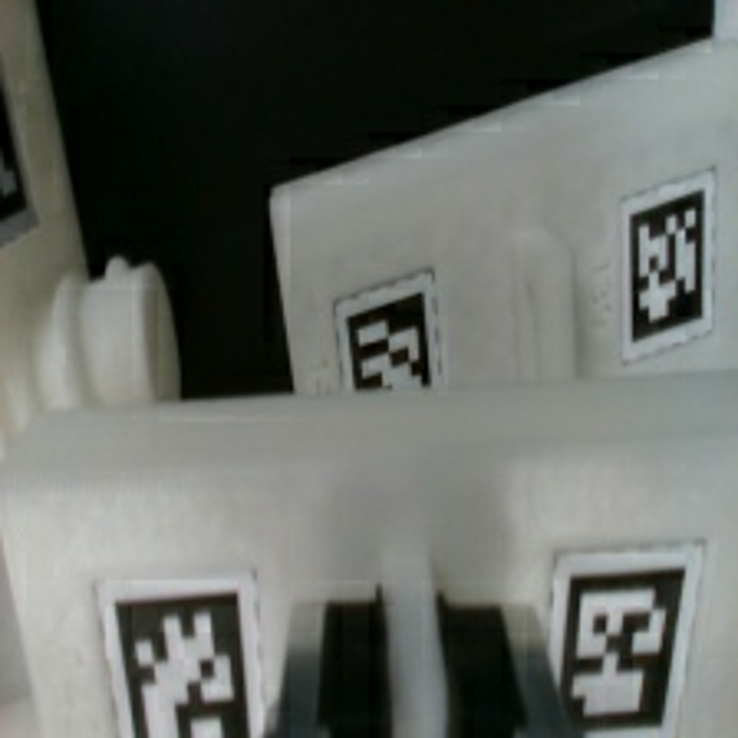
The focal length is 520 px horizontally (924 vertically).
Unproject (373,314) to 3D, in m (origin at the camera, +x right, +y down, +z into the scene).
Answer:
(0.000, -0.007, 0.132)

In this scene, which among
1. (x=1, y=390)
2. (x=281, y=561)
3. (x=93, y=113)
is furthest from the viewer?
(x=93, y=113)

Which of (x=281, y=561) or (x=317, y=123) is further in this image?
(x=317, y=123)

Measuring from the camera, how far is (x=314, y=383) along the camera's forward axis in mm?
133

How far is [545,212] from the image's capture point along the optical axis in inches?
5.18

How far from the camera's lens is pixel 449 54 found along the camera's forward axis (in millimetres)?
134

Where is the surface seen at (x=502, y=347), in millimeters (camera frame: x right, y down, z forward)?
(34, -2, 137)

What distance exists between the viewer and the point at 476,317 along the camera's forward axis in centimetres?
13.5

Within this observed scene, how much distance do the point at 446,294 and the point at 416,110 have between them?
1.11 inches

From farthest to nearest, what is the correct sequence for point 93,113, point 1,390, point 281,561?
1. point 93,113
2. point 1,390
3. point 281,561

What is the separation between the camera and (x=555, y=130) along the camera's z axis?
12.9cm

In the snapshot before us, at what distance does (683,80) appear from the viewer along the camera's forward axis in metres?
0.130

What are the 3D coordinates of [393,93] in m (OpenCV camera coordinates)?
(0.005, -0.039, 0.134)

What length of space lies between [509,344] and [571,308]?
0.022 m

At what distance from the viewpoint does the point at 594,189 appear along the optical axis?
13.2 cm

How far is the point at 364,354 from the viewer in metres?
0.133

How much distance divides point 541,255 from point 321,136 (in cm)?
5.7

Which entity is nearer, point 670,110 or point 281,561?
point 281,561

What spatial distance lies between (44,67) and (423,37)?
89 millimetres

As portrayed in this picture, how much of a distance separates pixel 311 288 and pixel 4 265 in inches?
2.45

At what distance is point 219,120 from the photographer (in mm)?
131

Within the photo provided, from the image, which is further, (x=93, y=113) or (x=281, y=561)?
(x=93, y=113)

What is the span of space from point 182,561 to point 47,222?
0.222 feet
